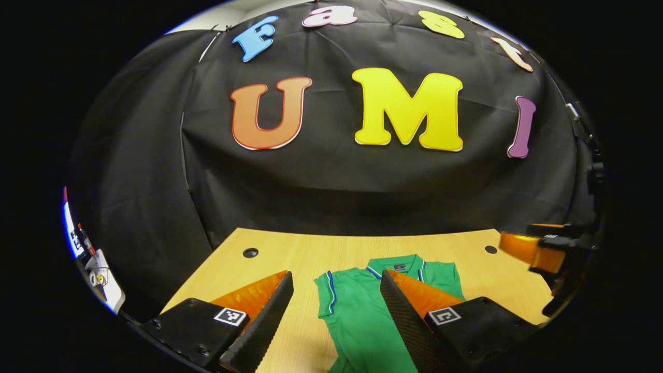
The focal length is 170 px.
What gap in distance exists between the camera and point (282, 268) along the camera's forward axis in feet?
1.13

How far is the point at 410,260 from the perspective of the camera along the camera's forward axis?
1.137 ft

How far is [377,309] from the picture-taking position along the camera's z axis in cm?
21.9

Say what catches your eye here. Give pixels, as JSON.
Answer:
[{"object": "light wooden table", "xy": [311, 254]}, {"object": "small white side table", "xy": [106, 282]}]

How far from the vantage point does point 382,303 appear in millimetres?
233
